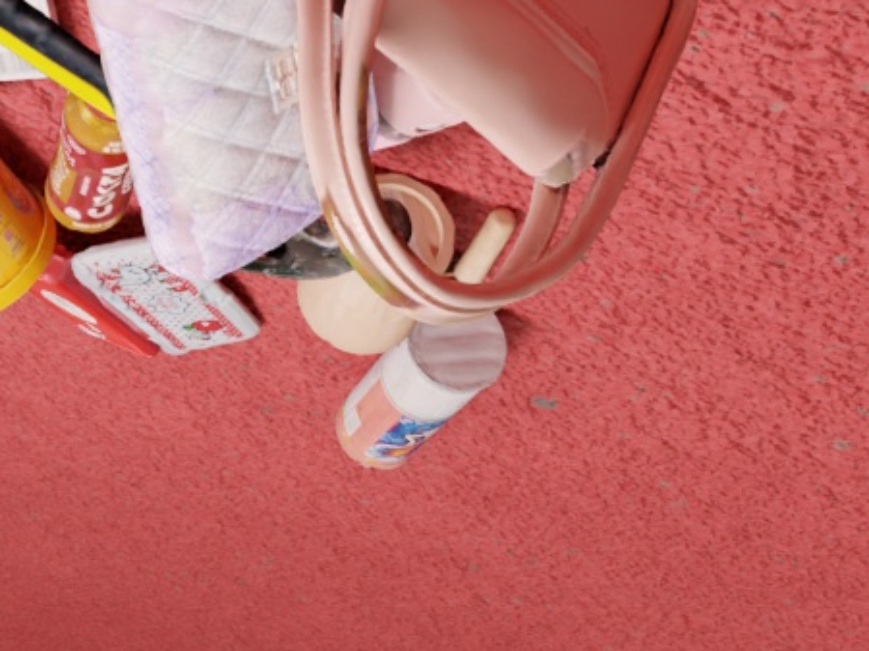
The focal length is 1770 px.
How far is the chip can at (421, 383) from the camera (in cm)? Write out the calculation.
Edge pixels: (344, 451), (497, 317)
Actual span parallel to the image plane ≈ 14.9 cm
Apparent span = sqrt((497 - 344)^2 + (451 - 317)^2) = 203 px
Depth = focal length * actual span / apparent span = 1770 * 14.9 / 203 = 129.9 cm
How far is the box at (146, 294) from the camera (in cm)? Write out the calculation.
Edge pixels: (61, 253), (225, 346)
Actual span parallel to the image plane ≈ 13.9 cm
Apparent span = sqrt((225 - 61)^2 + (346 - 253)^2) = 189 px
Depth = focal length * actual span / apparent span = 1770 * 13.9 / 189 = 130.2 cm
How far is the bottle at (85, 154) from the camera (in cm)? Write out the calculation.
Edge pixels: (82, 99), (82, 233)
Actual span parallel to the image plane ≈ 8.4 cm
Apparent span = 233 - 99 = 134 px
Depth = focal length * actual span / apparent span = 1770 * 8.4 / 134 = 111.0 cm
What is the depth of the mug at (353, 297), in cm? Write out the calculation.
Edge pixels: (435, 191), (324, 342)
Actual span parallel to the image plane ≈ 11.9 cm
Apparent span = sqrt((435 - 324)^2 + (342 - 191)^2) = 187 px
Depth = focal length * actual span / apparent span = 1770 * 11.9 / 187 = 112.6 cm
